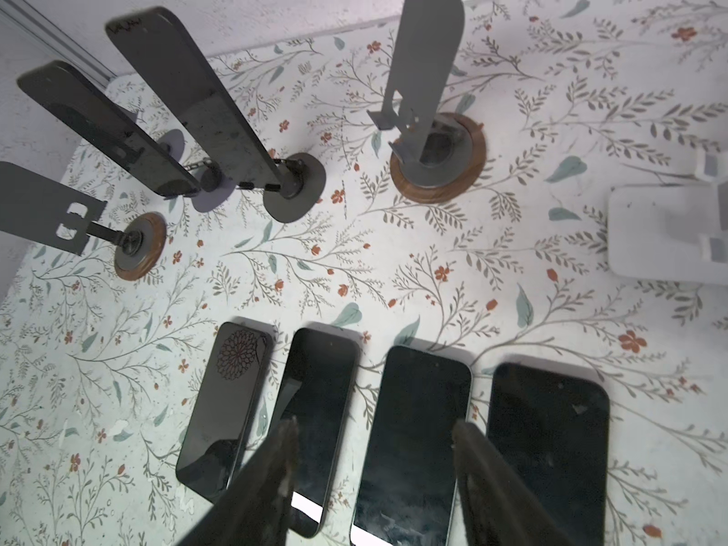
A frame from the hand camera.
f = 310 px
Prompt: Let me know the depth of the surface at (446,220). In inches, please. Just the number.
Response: 11.0

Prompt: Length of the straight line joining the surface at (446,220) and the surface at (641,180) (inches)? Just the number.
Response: 5.9

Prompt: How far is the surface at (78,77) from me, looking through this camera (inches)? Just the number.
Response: 10.2

